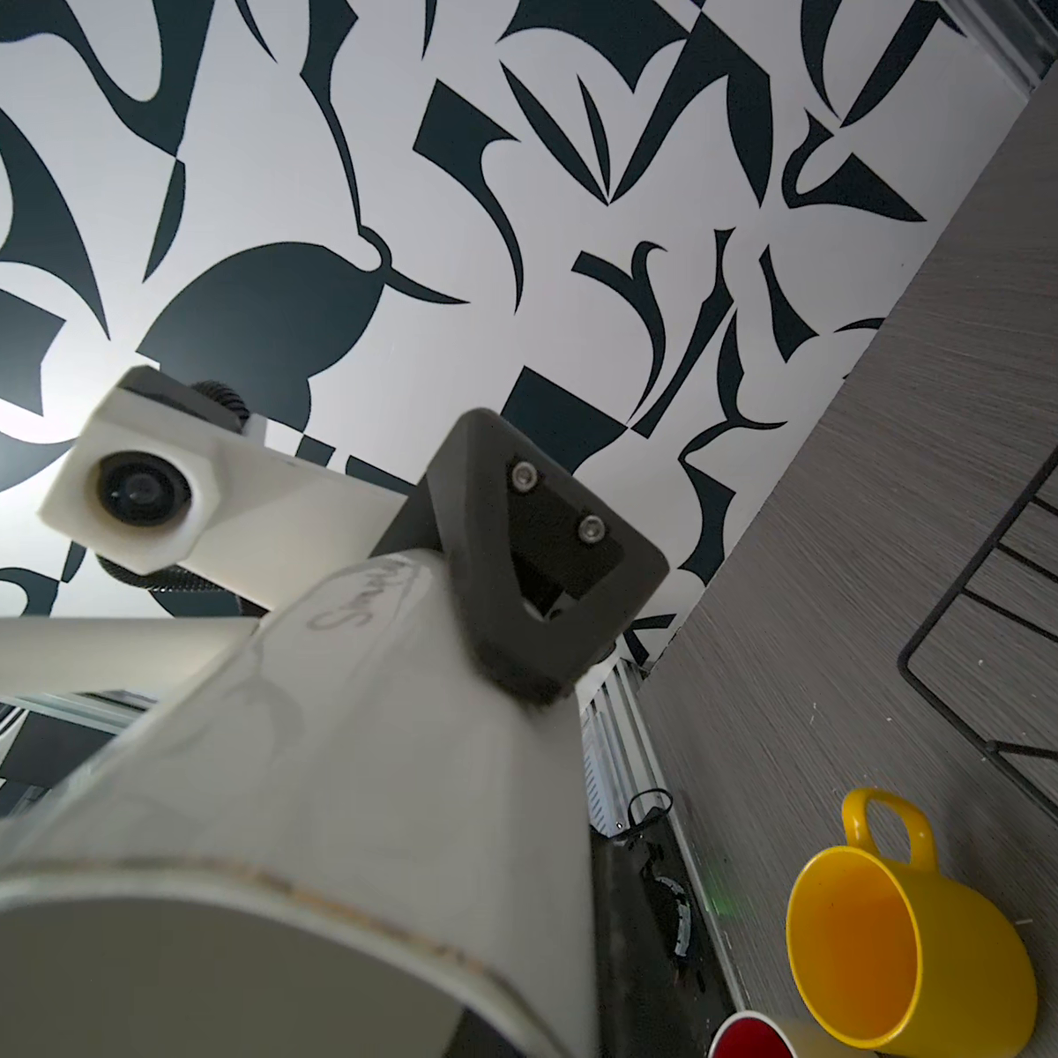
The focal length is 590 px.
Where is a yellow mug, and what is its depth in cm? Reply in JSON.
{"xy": [876, 916], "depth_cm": 32.8}
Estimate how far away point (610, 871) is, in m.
0.084
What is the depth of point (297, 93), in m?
0.477
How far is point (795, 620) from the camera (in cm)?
52.2
